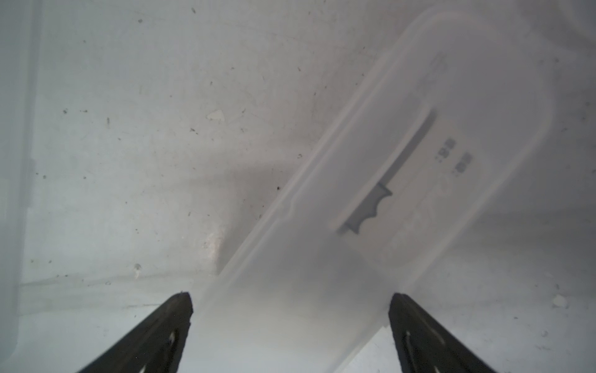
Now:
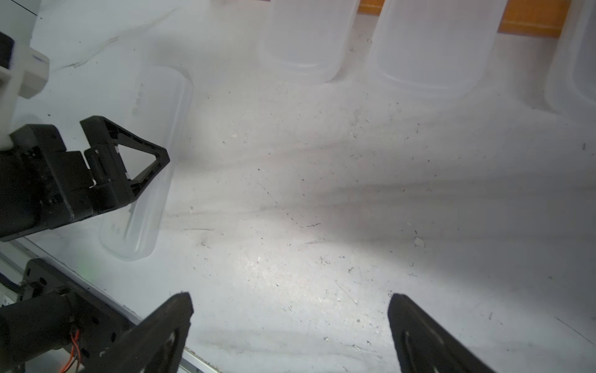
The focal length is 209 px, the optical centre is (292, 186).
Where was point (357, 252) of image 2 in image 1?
[469, 322]
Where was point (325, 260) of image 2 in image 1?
hidden
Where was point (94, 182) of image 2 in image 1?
moved
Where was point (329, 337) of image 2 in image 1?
out of view
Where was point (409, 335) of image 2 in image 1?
on the gripper
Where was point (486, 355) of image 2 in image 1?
out of view
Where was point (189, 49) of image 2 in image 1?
out of view
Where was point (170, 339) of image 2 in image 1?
on the gripper
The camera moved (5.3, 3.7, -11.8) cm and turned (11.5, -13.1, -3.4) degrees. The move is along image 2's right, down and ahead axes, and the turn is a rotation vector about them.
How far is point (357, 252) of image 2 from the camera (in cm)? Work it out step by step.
Same point in image 1: (469, 322)
Lens distortion: small, but non-square pixels can throw off triangulation
Estimated depth ≈ 19.0 cm
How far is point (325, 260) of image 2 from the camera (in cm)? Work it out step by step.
Same point in image 1: hidden, so can't triangulate
Estimated depth ≈ 19.7 cm
